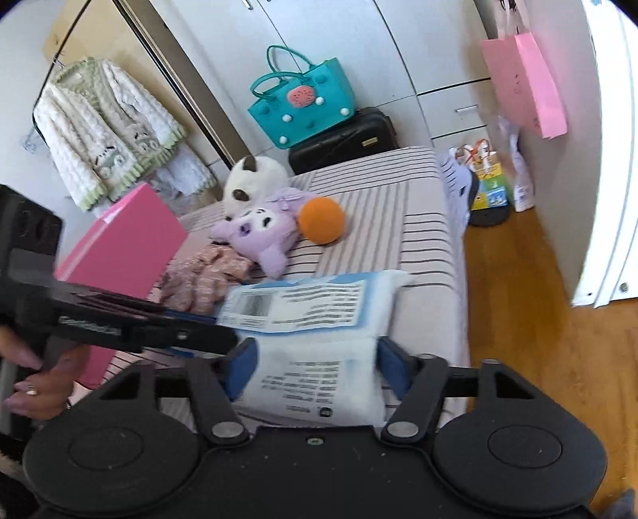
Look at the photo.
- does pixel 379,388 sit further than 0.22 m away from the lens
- No
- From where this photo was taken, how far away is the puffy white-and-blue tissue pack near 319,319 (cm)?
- 16.0 cm
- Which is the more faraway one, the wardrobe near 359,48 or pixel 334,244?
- The wardrobe near 359,48
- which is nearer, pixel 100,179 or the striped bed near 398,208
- The striped bed near 398,208
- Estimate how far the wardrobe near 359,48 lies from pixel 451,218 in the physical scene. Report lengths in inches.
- 36.1 in
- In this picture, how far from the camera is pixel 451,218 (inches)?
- 9.1 in
